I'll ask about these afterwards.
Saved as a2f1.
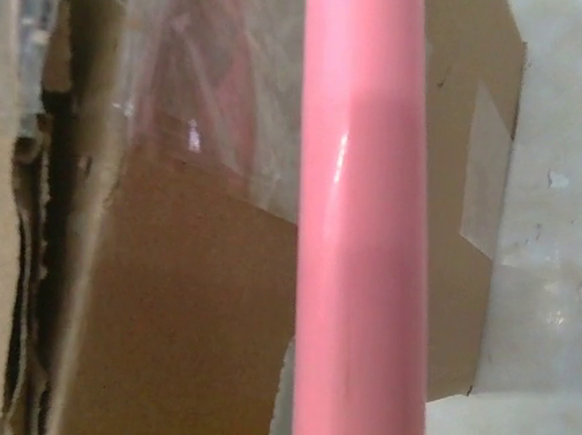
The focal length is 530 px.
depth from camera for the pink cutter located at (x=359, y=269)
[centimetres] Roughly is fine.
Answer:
5 cm
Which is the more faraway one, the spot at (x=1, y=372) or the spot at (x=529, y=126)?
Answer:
The spot at (x=529, y=126)
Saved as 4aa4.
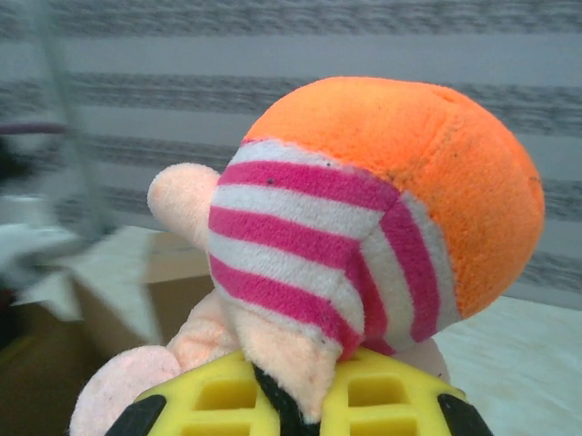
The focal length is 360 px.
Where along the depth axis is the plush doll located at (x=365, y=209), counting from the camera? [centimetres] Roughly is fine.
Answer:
7 cm
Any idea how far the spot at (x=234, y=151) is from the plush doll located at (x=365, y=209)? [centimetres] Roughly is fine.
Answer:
69 cm
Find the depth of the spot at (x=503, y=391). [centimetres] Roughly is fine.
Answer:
49 cm
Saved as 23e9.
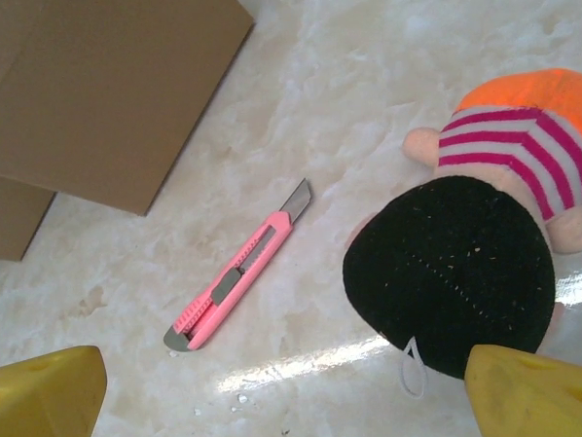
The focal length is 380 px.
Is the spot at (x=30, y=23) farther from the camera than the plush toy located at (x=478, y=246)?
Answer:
Yes
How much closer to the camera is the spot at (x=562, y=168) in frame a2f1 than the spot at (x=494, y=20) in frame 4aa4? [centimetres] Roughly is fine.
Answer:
31 cm
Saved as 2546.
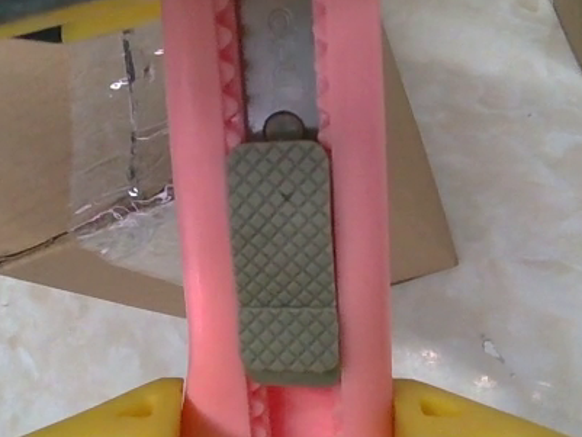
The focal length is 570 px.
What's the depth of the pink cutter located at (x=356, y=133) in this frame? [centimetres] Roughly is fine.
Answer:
7 cm
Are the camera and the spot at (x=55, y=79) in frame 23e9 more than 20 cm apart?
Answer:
Yes
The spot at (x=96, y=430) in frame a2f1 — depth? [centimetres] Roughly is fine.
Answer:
7 cm
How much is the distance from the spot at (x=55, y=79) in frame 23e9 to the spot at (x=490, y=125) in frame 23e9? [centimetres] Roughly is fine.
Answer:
29 cm
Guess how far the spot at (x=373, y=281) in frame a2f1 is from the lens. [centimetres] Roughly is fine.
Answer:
5 cm
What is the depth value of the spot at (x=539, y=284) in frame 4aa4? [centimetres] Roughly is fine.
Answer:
63 cm
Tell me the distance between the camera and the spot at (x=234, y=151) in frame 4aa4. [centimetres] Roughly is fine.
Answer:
73 cm
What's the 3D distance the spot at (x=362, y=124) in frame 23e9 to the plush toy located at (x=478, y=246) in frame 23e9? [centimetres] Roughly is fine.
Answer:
17 cm
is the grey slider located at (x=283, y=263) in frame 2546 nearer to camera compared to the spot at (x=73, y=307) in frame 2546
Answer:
Yes
